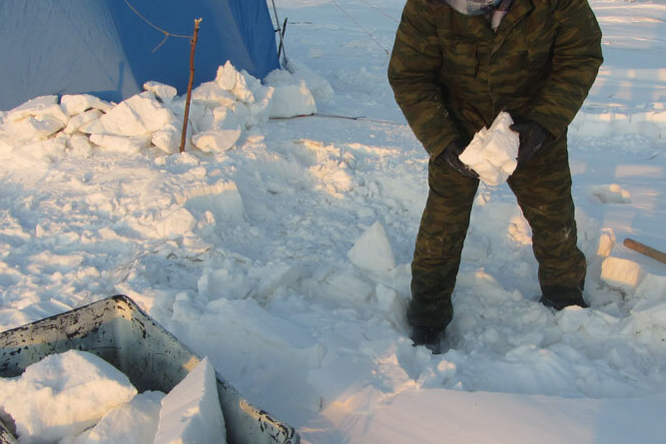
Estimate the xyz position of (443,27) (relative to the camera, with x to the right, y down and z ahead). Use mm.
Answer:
(427, -753, 2494)

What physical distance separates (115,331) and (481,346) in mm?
1614

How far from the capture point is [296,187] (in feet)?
15.5

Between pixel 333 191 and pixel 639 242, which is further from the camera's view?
pixel 333 191

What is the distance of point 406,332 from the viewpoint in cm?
310

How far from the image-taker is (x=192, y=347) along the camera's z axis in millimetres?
2698

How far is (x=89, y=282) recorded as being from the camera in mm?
3231

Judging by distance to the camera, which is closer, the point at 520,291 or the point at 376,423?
the point at 376,423

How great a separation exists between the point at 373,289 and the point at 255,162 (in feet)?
6.16

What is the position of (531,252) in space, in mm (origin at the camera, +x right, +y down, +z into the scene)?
(1147, 179, 3764)

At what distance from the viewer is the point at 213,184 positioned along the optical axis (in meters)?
4.19

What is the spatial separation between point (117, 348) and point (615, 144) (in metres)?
5.14

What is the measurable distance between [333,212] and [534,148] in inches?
78.4

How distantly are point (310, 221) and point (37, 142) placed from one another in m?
2.26

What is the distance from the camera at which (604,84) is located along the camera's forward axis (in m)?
8.61

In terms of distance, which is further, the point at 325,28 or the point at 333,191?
the point at 325,28

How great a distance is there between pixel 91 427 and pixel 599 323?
2179 mm

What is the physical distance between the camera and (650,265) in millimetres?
3472

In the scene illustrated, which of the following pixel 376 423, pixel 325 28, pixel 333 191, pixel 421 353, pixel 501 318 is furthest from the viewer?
pixel 325 28

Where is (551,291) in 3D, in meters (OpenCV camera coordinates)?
(1.06, 0.34, 3.16)

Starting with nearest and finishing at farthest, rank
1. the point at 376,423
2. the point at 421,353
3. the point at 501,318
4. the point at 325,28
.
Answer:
the point at 376,423 → the point at 421,353 → the point at 501,318 → the point at 325,28

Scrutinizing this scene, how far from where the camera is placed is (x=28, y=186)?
435cm

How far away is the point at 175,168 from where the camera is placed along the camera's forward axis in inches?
180
